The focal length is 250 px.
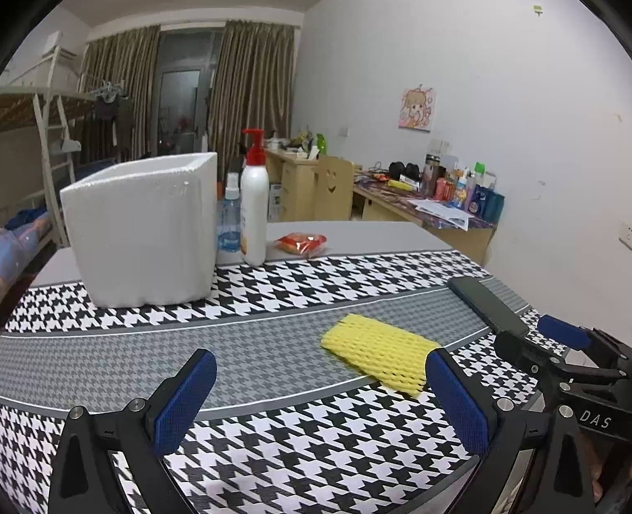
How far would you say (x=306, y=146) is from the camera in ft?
8.706

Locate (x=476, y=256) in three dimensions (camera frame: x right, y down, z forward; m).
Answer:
(0.737, -0.014, 1.004)

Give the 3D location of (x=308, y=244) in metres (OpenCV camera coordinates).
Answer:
(-0.012, -0.020, 0.405)

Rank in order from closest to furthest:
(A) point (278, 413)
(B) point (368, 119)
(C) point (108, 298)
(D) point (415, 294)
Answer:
(A) point (278, 413), (C) point (108, 298), (D) point (415, 294), (B) point (368, 119)

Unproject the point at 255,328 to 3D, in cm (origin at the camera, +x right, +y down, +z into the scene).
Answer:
(-6.5, 7.5, 25.7)

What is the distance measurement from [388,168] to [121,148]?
10.406 ft

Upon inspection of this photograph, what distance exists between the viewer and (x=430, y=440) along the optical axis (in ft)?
0.506

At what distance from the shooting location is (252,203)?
32.5 cm

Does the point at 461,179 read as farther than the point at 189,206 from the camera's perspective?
Yes

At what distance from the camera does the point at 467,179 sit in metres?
1.029

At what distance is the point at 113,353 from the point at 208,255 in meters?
0.166

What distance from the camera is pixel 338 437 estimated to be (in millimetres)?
159

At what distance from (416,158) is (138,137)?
11.240 feet

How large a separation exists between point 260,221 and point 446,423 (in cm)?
32.5

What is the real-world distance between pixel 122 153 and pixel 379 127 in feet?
10.525

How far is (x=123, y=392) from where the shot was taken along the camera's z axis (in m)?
0.152

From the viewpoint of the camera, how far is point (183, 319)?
25.2 centimetres

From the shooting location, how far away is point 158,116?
8.843 feet

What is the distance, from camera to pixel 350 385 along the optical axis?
8.12 inches

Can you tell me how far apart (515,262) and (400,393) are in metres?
1.084

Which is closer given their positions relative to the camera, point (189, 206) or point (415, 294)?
point (189, 206)

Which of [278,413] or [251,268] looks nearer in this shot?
[278,413]

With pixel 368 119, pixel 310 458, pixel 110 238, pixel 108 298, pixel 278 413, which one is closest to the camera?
pixel 310 458
